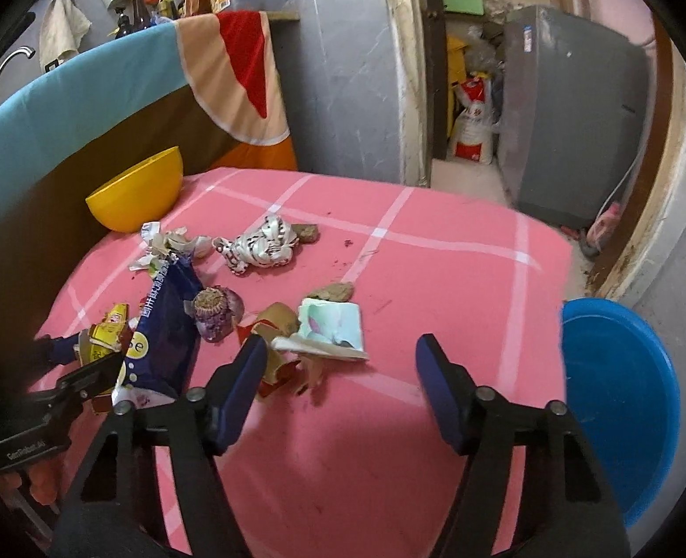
Report the point-to-point distance between pixel (548, 357) and the spot at (332, 329).
11.9 cm
which one is more distant pixel (206, 242) or pixel (312, 333)
Pixel (206, 242)
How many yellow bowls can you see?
I can see one yellow bowl.
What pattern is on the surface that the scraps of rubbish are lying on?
Pale crossing lines
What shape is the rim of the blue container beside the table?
Round
Compare pixel (164, 160) with the spot at (332, 329): which one is closer to the camera?
The spot at (332, 329)
How much distance separates the camera from pixel (548, 357)?
10.7 cm
